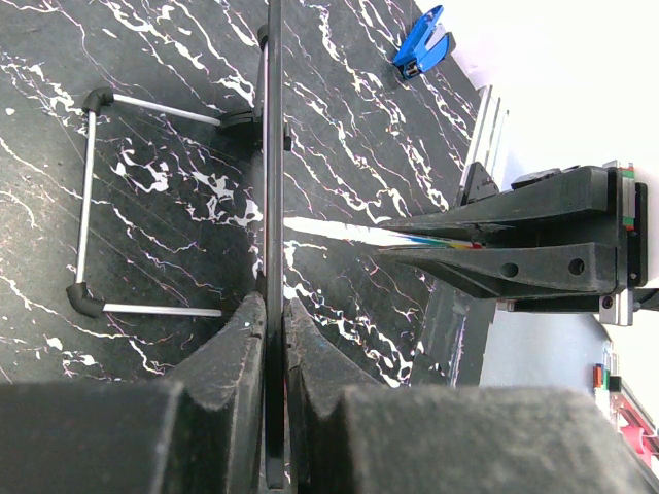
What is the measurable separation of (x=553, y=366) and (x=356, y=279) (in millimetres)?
446

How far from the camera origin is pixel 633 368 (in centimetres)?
92.1

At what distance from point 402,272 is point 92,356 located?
332 mm

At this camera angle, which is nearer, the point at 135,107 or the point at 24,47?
the point at 24,47

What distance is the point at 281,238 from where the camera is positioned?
0.137 metres

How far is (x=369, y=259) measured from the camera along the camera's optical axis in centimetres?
46.6

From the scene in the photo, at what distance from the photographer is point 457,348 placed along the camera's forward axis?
54.3 centimetres

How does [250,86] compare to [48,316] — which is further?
[250,86]

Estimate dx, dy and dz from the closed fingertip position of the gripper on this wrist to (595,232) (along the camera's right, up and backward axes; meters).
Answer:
(0.147, 0.026, -0.080)

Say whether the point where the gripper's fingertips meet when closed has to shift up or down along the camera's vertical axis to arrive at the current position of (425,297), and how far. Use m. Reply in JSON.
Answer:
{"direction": "down", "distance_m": 0.039}

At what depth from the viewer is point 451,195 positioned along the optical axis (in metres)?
0.617

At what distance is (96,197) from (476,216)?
9.37 inches

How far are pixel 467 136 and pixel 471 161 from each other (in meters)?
0.042

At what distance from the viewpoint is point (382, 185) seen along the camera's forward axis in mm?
512

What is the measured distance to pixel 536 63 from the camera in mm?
732

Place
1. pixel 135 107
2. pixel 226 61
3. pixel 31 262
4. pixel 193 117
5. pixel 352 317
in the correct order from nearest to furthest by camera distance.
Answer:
pixel 31 262
pixel 135 107
pixel 193 117
pixel 226 61
pixel 352 317

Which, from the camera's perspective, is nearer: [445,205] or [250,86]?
[250,86]

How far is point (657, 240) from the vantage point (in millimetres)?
212

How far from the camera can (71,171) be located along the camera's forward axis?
0.896 ft

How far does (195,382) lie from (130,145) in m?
0.279

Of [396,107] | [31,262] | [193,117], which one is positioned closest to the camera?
[31,262]

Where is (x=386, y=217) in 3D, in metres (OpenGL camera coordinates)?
(0.062, 0.032, -0.506)

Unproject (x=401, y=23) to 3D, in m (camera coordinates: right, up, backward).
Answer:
(0.097, 0.310, -0.630)

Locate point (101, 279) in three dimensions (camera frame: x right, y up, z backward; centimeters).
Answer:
(-14.7, -2.1, -27.2)

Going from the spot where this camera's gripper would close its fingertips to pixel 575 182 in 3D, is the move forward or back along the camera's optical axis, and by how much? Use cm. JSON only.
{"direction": "forward", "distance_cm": 8.0}

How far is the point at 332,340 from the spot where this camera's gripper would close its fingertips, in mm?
265

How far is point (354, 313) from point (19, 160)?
30.3cm
